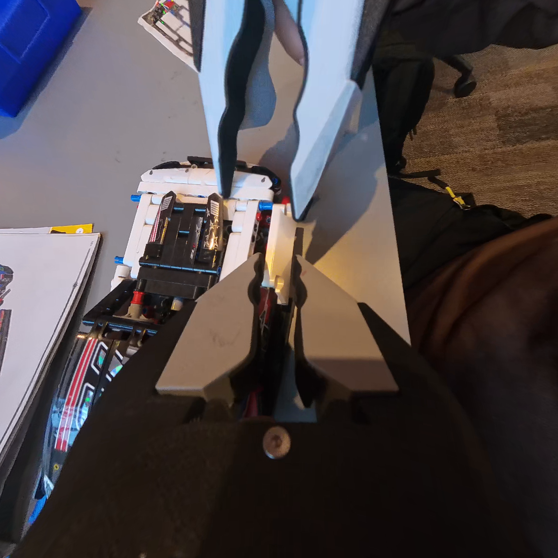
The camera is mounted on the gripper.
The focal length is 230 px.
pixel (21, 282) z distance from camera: 232 millimeters
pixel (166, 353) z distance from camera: 74 millimeters
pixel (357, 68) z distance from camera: 93 millimeters
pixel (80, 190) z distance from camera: 250 millimeters
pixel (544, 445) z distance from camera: 101 millimeters
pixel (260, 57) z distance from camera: 135 millimeters
